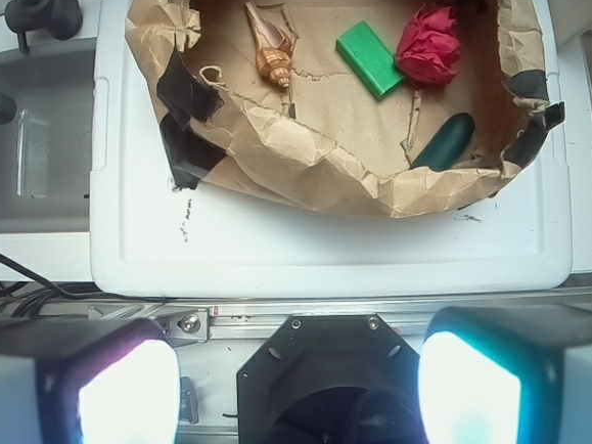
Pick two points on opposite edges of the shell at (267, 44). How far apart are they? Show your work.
True span ≈ 3.0 cm
Opposite edges: (255, 47), (290, 40)
Apparent span = √((290 − 255)² + (47 − 40)²) = 36 px
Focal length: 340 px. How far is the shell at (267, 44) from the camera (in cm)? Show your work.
Distance = focal length × true span / apparent span = 340 × 3.0 / 36 = 28.3 cm
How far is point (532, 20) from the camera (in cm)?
18.5
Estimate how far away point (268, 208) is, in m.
0.282
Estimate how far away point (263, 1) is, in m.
0.291
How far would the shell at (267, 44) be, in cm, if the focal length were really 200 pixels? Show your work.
Distance = focal length × true span / apparent span = 200 × 3.0 / 36 = 16.7 cm
